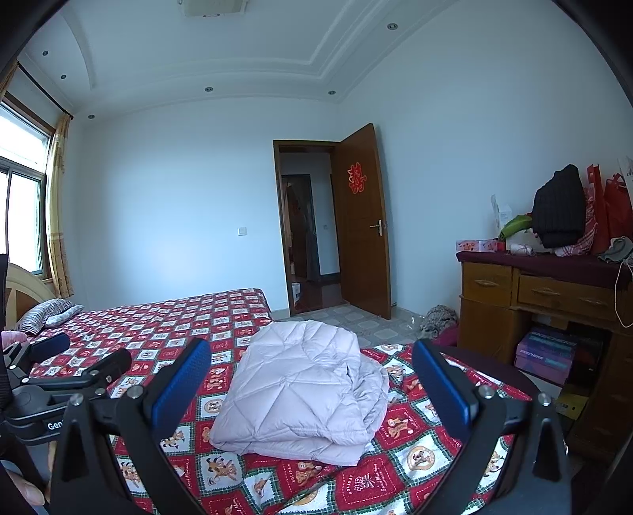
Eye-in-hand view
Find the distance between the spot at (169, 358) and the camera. From the viewpoint of this photo, the spot at (169, 358) is 0.70 meters away.
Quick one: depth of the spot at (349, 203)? The range from the camera to the spot at (349, 203) is 2.71 meters.
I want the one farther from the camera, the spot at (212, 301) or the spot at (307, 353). Of the two, the spot at (212, 301) and the spot at (307, 353), the farther is the spot at (212, 301).
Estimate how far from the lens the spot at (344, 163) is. The estimated depth of the spot at (344, 163) from the camera is 2.63 meters.
